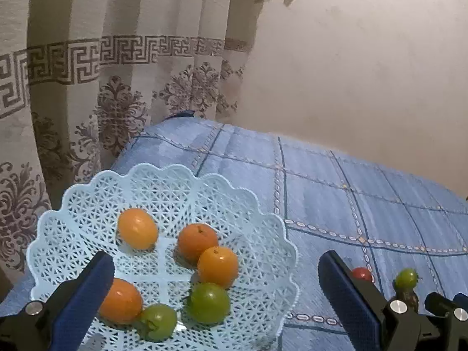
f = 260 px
Query: Estimate the orange seen at <137, 228>'s real width, not how big it looks in the image. Reply in plain English.
Result: Around 4.2 cm, I'd say.
Query: Not the pixel distance, the real one: how far is the orange seen at <137, 228> from the green tomato seen at <208, 305>? Reply in plain English.
Result: They're about 9.8 cm apart.
Query: Order the green tomato seen at <208, 305> and the orange seen at <137, 228> by distance to the camera: which is closest? Reply in plain English.
Result: The green tomato is closest.
